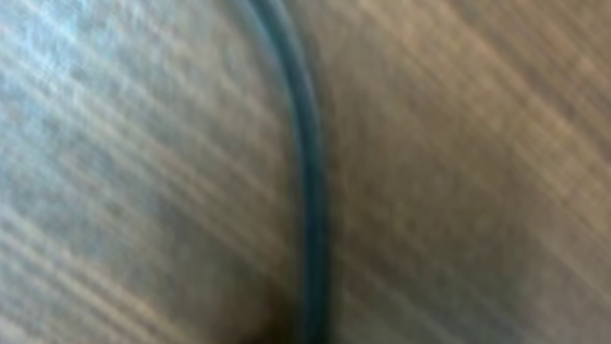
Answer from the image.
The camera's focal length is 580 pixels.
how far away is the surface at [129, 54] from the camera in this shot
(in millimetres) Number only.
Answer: 95
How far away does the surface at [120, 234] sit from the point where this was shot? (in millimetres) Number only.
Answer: 96
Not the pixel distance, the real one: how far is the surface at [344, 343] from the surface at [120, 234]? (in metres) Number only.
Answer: 0.044
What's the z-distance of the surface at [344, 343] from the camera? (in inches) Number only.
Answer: 4.1
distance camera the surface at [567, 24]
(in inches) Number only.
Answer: 4.3
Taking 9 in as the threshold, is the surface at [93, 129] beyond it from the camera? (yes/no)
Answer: No
